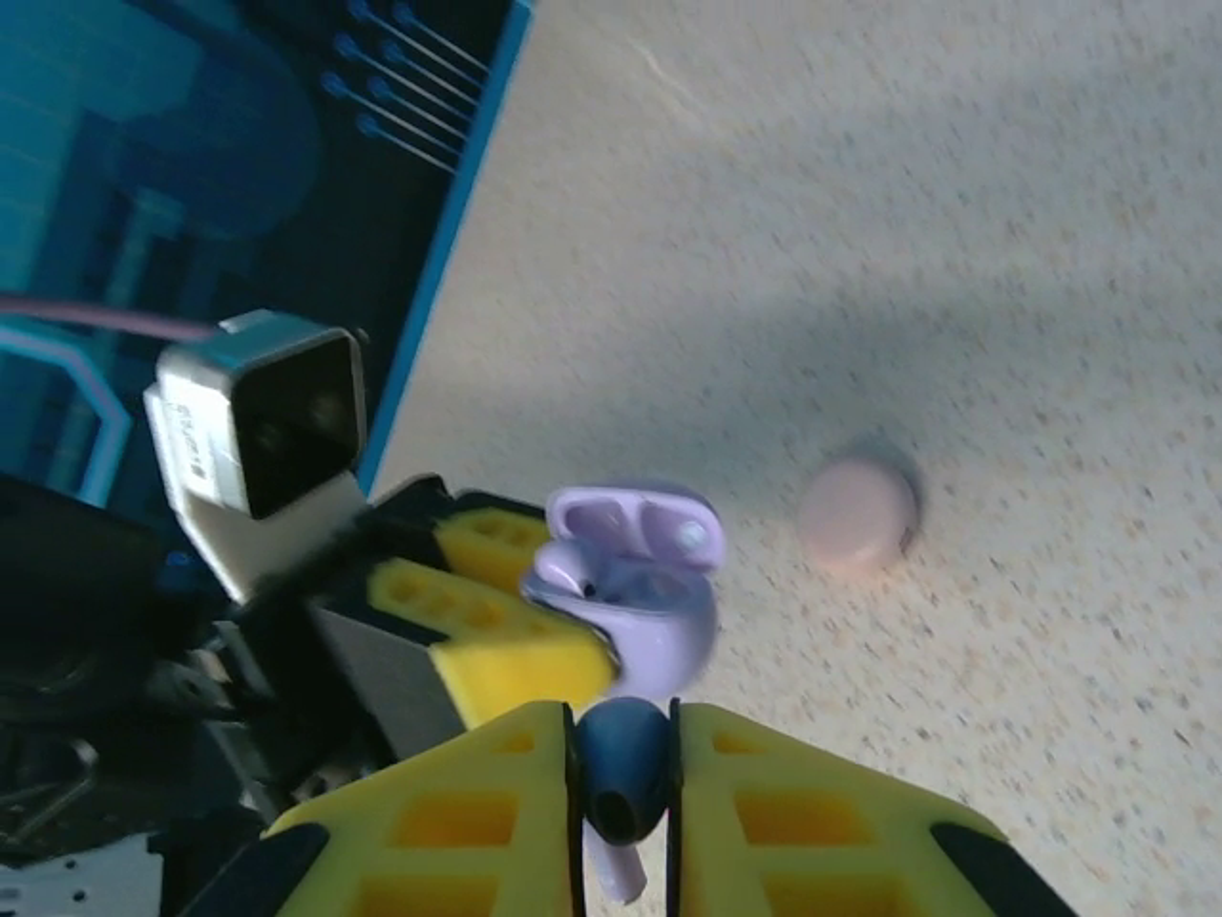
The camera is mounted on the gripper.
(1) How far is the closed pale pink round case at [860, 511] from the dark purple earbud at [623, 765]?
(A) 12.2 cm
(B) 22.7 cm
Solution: (B) 22.7 cm
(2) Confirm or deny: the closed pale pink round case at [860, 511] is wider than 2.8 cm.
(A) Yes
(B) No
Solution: (A) Yes
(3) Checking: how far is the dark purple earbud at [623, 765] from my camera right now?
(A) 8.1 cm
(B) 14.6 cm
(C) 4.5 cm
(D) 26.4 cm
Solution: (A) 8.1 cm
